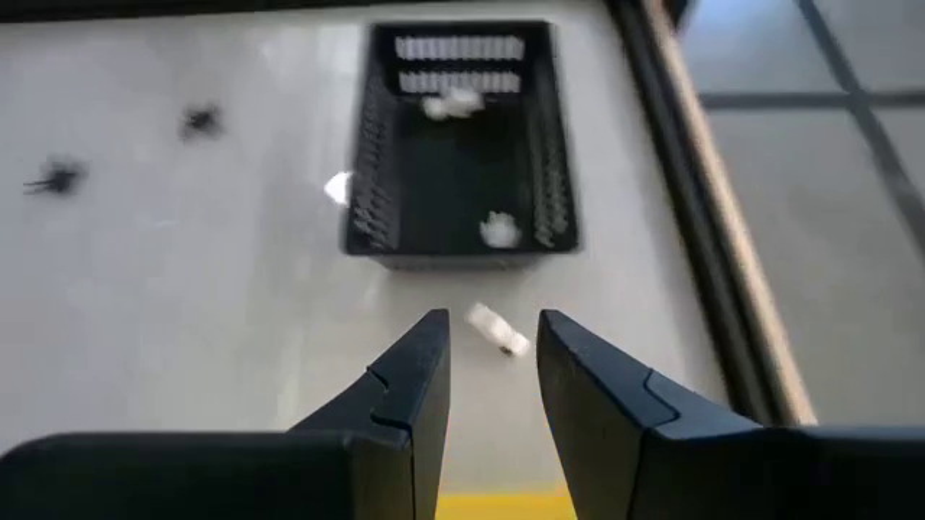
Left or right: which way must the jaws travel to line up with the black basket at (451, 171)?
left

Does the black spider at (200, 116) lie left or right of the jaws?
left

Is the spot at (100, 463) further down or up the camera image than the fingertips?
Down

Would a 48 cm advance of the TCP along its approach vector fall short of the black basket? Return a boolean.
False

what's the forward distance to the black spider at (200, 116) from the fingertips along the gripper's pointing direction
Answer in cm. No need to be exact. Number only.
24

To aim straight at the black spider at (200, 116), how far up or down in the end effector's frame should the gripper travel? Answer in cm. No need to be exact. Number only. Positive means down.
-3

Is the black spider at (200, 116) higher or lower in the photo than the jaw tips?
Higher

